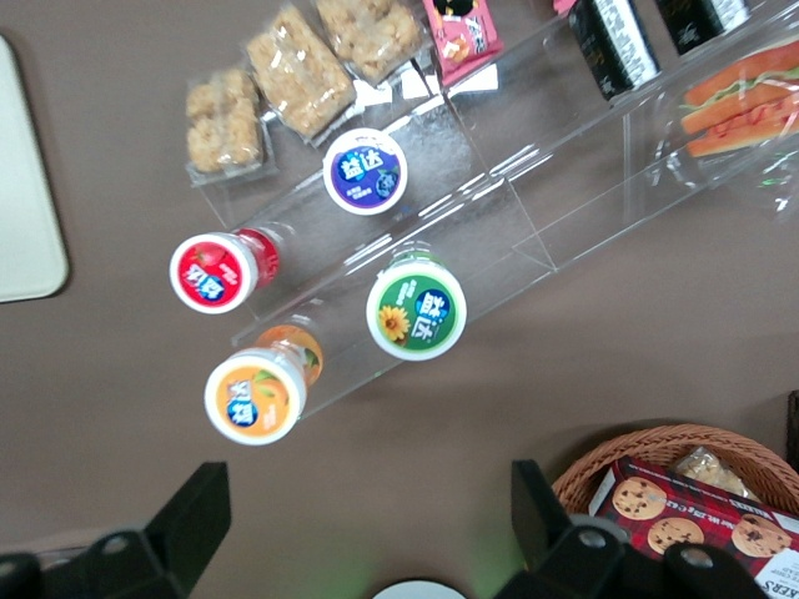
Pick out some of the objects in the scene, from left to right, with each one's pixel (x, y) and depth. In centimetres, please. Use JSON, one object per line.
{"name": "white tablet", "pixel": [34, 263], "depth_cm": 49.8}
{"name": "red lid gum bottle", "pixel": [212, 273], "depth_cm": 32.4}
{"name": "packaged sandwich", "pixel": [226, 137], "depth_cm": 42.0}
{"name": "orange lid gum bottle", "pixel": [256, 396], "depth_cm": 27.2}
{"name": "packaged sandwich", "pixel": [301, 80], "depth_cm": 42.5}
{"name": "packaged sandwich", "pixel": [372, 38], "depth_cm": 40.6}
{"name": "green lid gum bottle", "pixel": [416, 310], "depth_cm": 26.2}
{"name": "pink snack packet", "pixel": [466, 38], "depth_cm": 39.1}
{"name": "clear plastic tray", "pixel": [522, 169], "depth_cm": 32.9}
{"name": "black snack package", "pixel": [611, 36], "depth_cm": 31.6}
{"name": "red cookie box", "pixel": [658, 507], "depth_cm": 43.9}
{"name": "wrapped rice crispy snack", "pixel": [703, 466], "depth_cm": 47.5}
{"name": "packaged sandwich", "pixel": [754, 100], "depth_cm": 27.3}
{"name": "brown wicker basket", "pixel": [763, 472], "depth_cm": 47.7}

